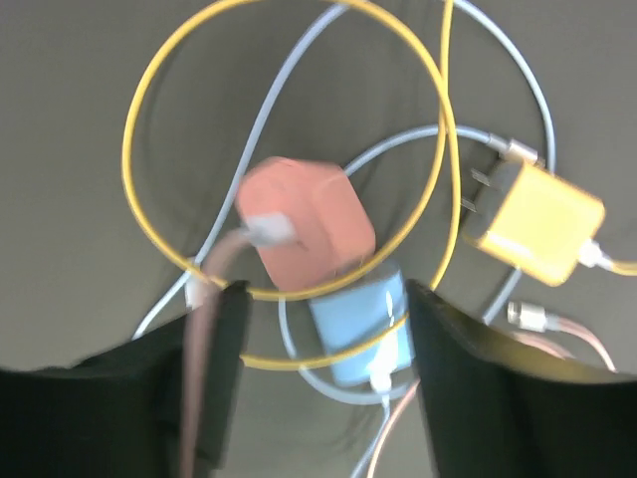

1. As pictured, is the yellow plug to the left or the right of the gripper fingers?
Right
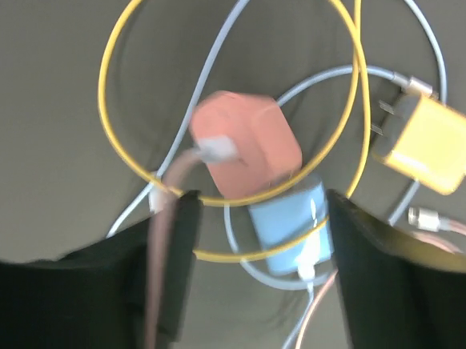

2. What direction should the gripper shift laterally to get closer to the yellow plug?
Right
